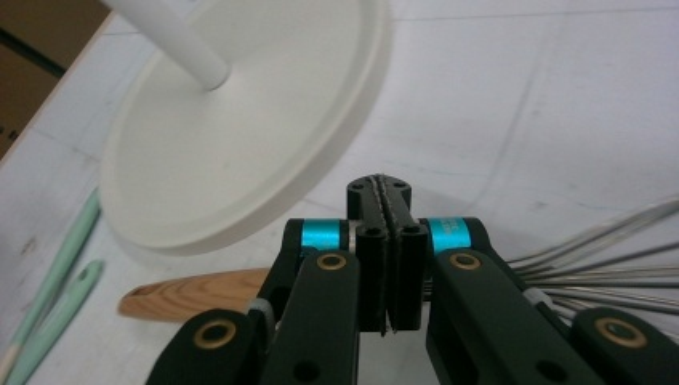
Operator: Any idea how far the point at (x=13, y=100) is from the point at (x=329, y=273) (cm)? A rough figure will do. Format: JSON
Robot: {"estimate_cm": 191}
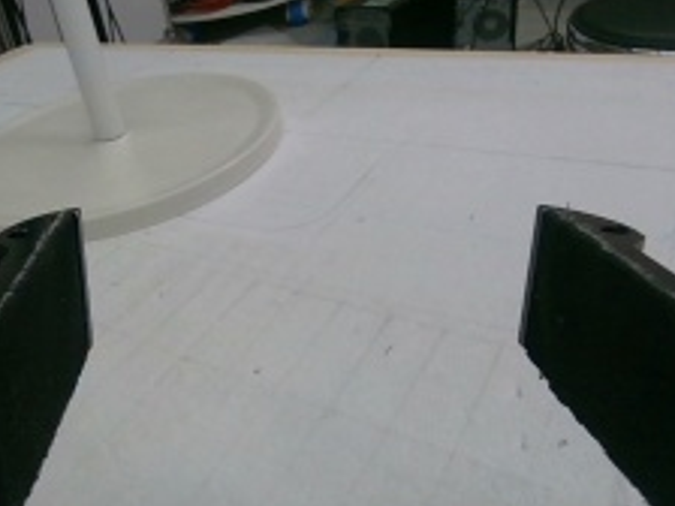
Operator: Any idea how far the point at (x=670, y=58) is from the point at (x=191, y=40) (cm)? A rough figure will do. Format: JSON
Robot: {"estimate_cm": 271}
